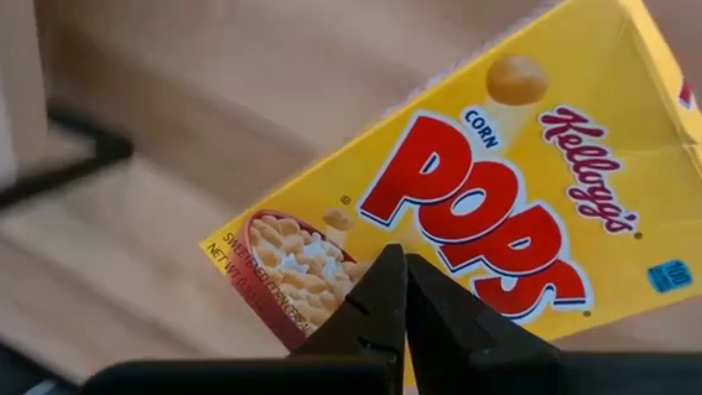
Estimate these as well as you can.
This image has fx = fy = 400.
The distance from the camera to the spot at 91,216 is 19.5 cm.
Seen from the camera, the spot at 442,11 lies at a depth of 11.6 cm.
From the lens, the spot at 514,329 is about 6.4 cm away.
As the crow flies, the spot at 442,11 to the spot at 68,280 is 22.9 cm.
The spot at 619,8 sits 8.2 cm from the camera.
